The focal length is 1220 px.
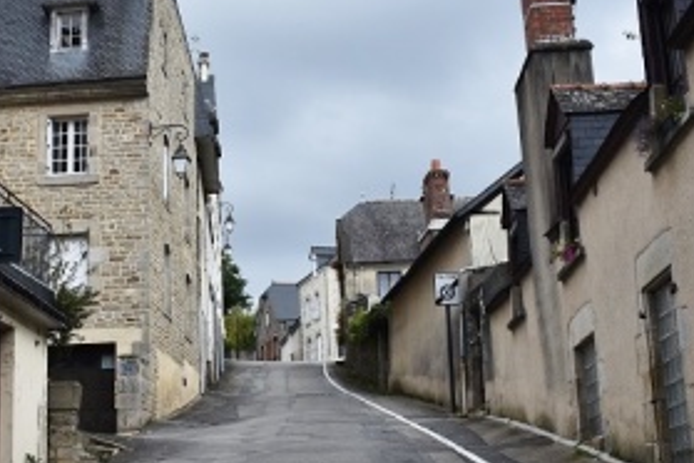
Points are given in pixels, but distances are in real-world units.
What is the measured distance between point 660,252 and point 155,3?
17637mm

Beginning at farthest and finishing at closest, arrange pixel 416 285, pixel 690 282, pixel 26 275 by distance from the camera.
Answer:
1. pixel 416 285
2. pixel 26 275
3. pixel 690 282

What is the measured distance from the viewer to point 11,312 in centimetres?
1408

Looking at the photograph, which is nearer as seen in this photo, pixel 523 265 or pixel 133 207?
pixel 523 265

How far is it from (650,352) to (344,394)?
73.7ft

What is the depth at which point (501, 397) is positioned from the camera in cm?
2115

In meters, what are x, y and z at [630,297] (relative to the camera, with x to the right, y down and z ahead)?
(2.79, 0.65, 12.37)

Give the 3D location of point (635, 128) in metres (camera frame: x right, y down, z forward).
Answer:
(2.66, -0.96, 11.59)

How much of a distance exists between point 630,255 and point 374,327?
26.7 meters

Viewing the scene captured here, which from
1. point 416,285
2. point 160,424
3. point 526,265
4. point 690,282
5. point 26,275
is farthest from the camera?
point 416,285

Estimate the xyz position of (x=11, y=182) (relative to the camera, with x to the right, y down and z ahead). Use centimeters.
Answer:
(-686, -99, 2449)

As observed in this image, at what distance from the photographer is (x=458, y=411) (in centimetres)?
2498

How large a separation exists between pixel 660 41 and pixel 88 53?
1665cm

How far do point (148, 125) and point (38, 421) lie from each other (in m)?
10.7

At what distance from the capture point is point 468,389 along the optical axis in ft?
79.8

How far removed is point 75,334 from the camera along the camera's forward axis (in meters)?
24.2

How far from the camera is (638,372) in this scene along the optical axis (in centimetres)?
1220

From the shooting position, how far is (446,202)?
40.6 m

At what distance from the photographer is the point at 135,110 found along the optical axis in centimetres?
2487

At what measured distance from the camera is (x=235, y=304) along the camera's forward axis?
6558cm

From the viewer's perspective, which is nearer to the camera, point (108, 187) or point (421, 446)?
point (421, 446)

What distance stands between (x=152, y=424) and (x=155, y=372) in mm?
1118

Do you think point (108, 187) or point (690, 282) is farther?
point (108, 187)
